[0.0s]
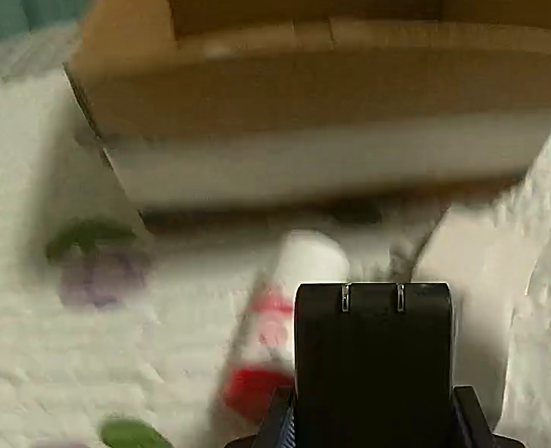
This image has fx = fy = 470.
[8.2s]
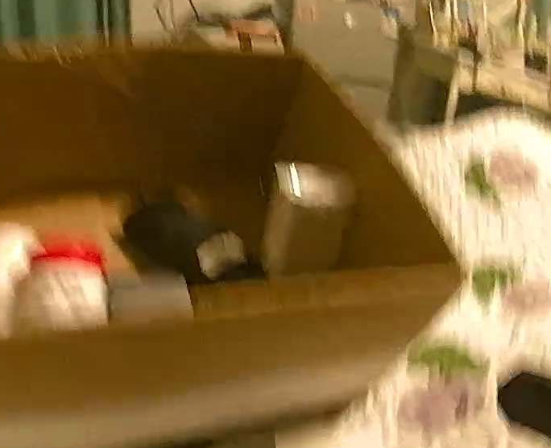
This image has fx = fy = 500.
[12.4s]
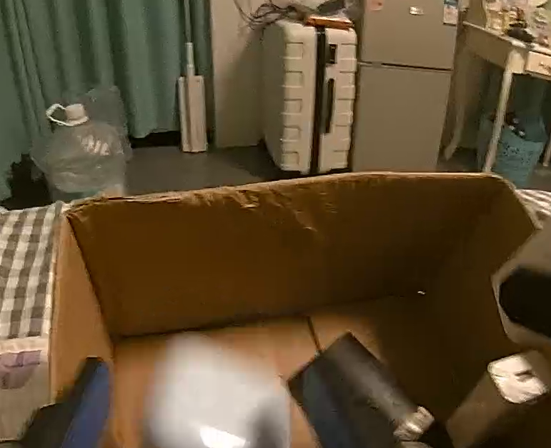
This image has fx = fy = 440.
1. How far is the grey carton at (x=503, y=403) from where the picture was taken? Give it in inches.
About 6.6in
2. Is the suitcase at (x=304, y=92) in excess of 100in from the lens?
No
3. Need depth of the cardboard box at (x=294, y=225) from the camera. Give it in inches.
About 7.8in
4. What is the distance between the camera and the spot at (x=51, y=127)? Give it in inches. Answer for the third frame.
About 49.8in
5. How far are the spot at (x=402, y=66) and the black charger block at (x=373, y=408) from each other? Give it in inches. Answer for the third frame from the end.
About 4.8in
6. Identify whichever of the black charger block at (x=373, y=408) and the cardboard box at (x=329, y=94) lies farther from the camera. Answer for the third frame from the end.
The cardboard box
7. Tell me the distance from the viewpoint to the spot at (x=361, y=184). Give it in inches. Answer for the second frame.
About 10.0in
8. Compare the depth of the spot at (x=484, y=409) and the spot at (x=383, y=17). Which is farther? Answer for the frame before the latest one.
The spot at (x=383, y=17)
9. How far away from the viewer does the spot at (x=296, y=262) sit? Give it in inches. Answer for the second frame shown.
About 9.9in
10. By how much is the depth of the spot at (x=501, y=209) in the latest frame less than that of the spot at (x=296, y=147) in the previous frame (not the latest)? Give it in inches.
3.8in
